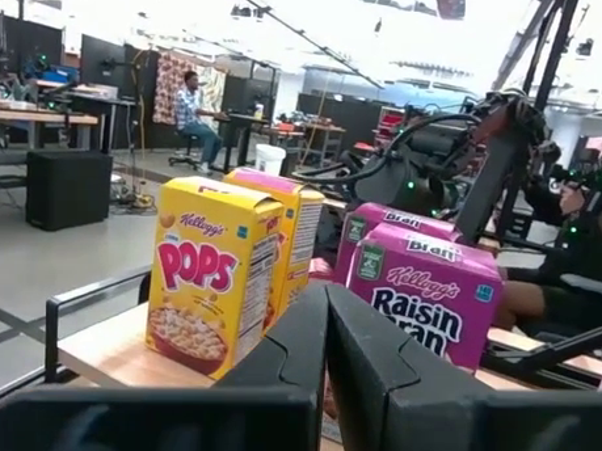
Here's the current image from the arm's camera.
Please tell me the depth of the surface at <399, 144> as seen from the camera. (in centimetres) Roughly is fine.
53
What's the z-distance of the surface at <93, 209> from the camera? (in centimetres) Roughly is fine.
352
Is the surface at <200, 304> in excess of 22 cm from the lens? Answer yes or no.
yes
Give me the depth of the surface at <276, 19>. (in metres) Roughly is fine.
4.98
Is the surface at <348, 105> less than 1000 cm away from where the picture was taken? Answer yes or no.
yes
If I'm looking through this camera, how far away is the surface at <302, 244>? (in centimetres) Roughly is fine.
35
